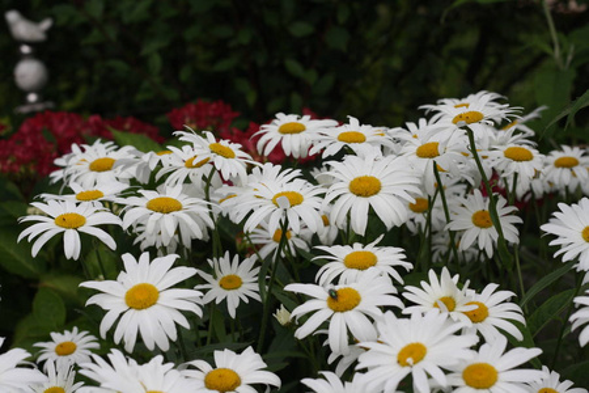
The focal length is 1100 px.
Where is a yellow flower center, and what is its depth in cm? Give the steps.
Location: (344, 300)
Edges: (327, 304), (360, 296)
Apparent span = √((360 − 327)² + (304 − 296)²) = 34 px
Physical span ≈ 2.5 cm
Distance = focal length × physical span ÷ apparent span = 1100 × 2.5 ÷ 34 = 80.9 cm
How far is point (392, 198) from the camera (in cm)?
88.7
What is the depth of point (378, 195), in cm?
89.1
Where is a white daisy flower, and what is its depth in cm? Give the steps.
Location: (145, 301)
Edges: (87, 304), (200, 292)
Apparent span = √((200 − 87)² + (304 − 292)²) = 114 px
Physical span ≈ 8.5 cm
Distance = focal length × physical span ÷ apparent span = 1100 × 8.5 ÷ 114 = 82.0 cm
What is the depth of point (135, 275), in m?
0.842
